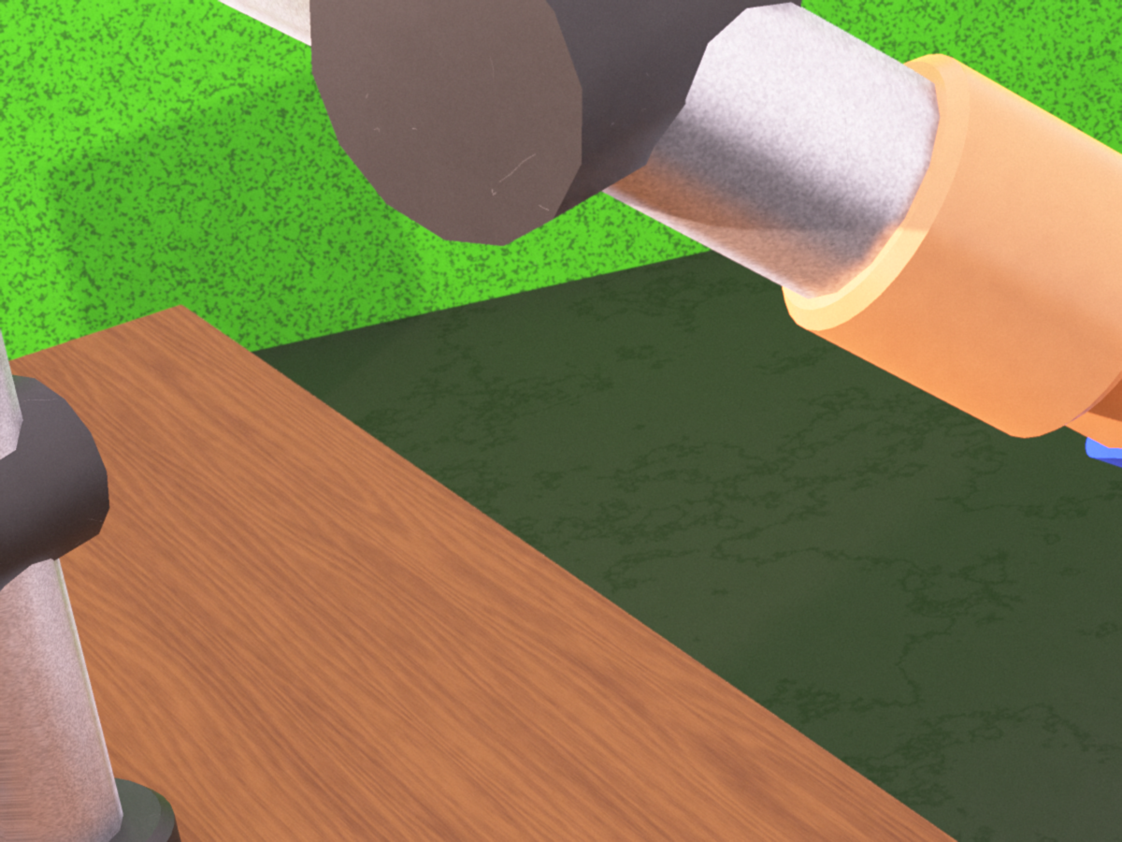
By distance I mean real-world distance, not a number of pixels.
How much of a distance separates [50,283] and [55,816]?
108.15 inches

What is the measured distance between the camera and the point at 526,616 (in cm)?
125.9

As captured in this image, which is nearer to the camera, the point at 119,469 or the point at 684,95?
the point at 684,95

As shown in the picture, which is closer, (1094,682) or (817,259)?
(817,259)

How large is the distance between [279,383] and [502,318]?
2.257 metres

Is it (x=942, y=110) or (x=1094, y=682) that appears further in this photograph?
(x=1094, y=682)

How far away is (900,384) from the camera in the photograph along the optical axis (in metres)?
3.411

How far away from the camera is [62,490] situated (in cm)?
102.8

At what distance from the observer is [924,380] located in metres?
0.611

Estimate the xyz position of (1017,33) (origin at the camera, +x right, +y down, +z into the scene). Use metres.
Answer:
(0.561, -0.476, 3.863)

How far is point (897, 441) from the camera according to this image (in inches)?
129.03

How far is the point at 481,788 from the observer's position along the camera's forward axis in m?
1.138

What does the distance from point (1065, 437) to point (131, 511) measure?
193.0cm

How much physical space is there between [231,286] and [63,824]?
276.2cm

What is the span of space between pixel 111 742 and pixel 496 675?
0.152 meters

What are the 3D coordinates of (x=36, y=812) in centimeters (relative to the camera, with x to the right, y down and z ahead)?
(-17.6, 13.2, 105.6)

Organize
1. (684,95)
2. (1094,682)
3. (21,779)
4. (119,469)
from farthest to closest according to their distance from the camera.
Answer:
1. (1094,682)
2. (119,469)
3. (21,779)
4. (684,95)

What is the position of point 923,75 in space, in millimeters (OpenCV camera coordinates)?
(70, -67, 605)

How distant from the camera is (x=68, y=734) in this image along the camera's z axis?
3.456 feet

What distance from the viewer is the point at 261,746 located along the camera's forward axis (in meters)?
1.196

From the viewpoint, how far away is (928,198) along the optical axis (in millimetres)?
583

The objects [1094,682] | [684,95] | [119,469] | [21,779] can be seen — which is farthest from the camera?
[1094,682]

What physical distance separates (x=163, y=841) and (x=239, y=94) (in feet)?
8.861
